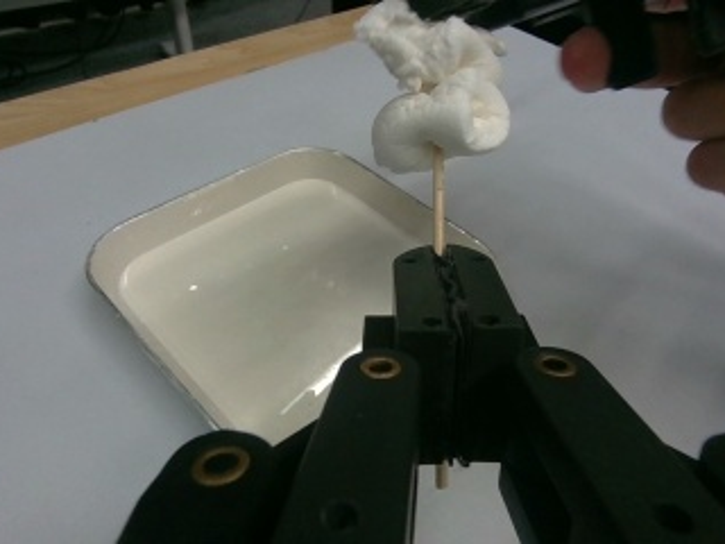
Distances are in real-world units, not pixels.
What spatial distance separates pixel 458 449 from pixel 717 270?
269 mm

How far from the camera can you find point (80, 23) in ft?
5.921

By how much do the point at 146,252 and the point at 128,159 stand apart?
9.0 cm

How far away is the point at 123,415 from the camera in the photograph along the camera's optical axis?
0.639 feet

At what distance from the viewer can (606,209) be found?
11.88 inches

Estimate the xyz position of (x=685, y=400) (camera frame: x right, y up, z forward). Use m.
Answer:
(0.145, -0.057, 0.211)

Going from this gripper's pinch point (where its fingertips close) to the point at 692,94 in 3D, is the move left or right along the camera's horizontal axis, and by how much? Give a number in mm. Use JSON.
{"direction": "right", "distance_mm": 93}

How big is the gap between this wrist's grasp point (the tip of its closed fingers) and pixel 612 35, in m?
0.120

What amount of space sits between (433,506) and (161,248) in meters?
0.178

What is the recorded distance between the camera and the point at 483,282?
0.091 metres

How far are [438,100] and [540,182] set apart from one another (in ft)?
0.827

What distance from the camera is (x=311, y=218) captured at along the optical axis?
0.909 feet

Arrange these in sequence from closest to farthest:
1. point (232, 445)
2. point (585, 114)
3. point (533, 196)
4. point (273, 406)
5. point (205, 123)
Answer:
1. point (232, 445)
2. point (273, 406)
3. point (533, 196)
4. point (205, 123)
5. point (585, 114)

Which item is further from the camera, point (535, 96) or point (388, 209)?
point (535, 96)

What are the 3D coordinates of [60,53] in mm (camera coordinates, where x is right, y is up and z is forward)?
(-983, 714, 1656)

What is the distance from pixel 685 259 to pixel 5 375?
0.342m

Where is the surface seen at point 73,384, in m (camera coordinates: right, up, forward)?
(-0.115, -0.045, 0.203)

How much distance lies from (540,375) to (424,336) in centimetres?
1.8

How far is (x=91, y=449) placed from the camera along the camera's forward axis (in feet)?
0.607

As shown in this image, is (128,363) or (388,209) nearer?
(128,363)

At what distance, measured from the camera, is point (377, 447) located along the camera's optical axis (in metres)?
0.057

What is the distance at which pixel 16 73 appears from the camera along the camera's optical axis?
5.083 ft

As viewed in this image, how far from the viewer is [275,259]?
9.99 inches

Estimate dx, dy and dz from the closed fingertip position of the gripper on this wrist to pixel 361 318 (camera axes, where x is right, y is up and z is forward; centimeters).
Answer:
(-1.7, -1.4, 11.8)

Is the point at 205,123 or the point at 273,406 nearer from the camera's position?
the point at 273,406

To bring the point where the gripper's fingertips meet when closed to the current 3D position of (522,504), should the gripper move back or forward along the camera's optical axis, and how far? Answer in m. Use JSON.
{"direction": "back", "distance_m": 0.043}

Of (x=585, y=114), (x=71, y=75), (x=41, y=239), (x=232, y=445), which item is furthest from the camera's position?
(x=71, y=75)
